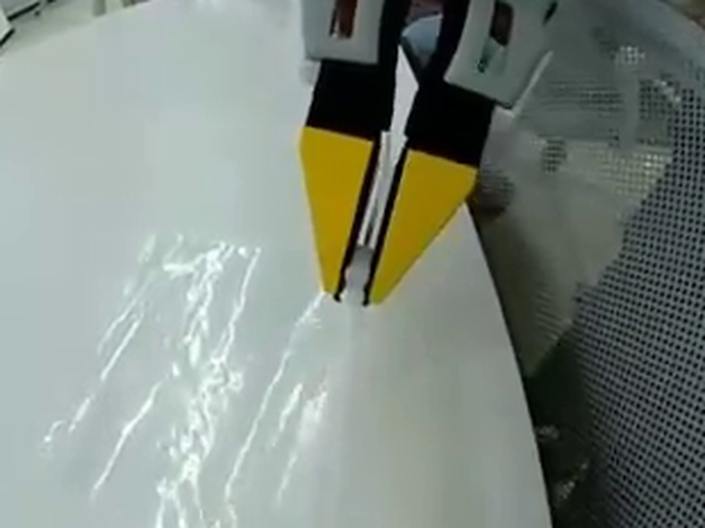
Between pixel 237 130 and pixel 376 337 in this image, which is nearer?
pixel 376 337

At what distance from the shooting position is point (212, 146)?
14.05 inches

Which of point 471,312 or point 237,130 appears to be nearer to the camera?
point 471,312

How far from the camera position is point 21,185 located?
1.193 feet

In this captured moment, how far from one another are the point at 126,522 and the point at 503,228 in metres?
0.272

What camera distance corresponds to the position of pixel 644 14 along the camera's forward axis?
193mm

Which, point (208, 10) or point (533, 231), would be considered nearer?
point (533, 231)

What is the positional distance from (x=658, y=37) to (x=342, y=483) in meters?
0.272

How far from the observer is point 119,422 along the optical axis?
0.221 meters

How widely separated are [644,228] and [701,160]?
0.047 metres

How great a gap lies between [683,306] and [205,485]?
0.778 feet

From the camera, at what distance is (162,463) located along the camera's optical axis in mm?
207

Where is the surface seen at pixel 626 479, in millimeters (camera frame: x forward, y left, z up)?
(183, -131, -94)

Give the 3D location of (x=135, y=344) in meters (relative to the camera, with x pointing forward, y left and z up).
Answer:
(0.250, 0.123, -0.043)

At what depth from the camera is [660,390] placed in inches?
7.17

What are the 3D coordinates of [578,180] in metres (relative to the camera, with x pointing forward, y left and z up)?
(0.248, -0.127, 0.051)

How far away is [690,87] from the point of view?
18.1 cm

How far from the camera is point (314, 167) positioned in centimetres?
14.0

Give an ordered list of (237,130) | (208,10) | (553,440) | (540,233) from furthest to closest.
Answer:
(208,10) > (237,130) > (540,233) > (553,440)

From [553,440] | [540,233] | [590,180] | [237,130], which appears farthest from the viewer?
[237,130]

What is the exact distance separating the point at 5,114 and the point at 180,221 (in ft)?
1.294

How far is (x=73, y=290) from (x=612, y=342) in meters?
0.321

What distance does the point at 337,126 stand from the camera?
0.139m
